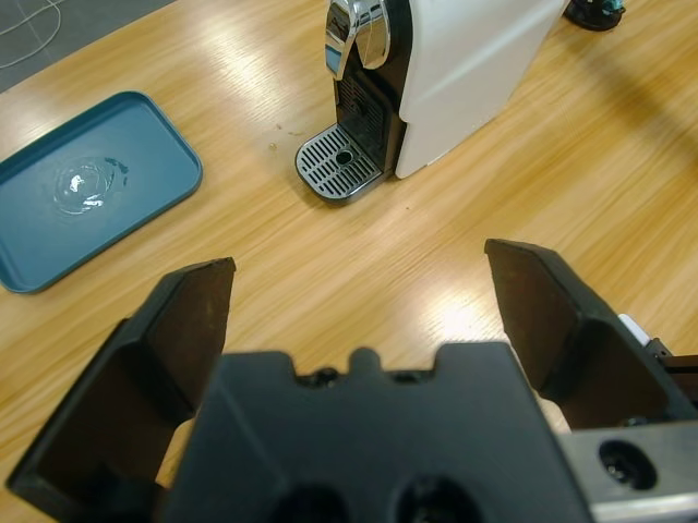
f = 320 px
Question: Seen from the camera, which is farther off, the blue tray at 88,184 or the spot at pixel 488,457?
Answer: the blue tray at 88,184

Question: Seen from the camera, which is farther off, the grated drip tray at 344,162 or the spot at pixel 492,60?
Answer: the grated drip tray at 344,162

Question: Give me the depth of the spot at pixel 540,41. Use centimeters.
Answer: 31.8 centimeters

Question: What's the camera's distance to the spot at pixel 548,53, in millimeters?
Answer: 457 millimeters

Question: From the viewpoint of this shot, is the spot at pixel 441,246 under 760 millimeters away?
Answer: yes

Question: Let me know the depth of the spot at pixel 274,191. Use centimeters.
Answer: 37.8 centimeters

